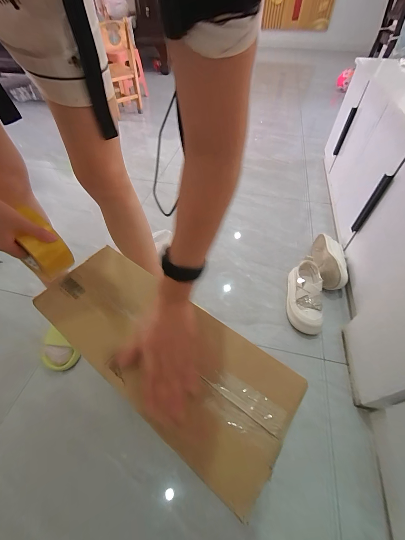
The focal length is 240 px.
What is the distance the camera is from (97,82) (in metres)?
0.39

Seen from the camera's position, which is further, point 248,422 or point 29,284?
point 29,284

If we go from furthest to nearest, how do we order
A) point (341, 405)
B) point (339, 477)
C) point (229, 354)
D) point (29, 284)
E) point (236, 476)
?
1. point (29, 284)
2. point (341, 405)
3. point (339, 477)
4. point (229, 354)
5. point (236, 476)

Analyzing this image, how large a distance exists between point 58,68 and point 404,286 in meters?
0.80

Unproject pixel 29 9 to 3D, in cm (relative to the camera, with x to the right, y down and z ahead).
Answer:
(-23.6, -35.4, 32.6)

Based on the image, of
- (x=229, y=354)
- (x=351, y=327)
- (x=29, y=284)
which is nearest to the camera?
(x=229, y=354)

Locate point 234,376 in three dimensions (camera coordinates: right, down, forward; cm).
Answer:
(4.3, 14.3, 32.3)

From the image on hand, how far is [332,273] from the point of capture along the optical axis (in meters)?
0.82

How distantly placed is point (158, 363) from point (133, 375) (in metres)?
0.04

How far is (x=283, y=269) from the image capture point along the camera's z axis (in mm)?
923

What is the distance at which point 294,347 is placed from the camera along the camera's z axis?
28.89 inches

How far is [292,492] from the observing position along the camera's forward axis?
21.15 inches

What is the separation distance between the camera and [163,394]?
0.30 meters

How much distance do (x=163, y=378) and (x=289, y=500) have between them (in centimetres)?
49.0

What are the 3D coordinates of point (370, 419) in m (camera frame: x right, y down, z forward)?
(0.425, 0.377, 0.605)

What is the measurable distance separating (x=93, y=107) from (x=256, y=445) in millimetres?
556

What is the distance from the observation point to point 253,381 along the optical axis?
31.8cm

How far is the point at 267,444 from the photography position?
0.28 m

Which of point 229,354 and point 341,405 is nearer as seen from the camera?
point 229,354

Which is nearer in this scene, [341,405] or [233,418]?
[233,418]

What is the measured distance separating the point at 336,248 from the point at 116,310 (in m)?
0.83

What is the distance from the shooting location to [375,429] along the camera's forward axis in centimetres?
58.8

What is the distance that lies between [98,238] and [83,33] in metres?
1.59
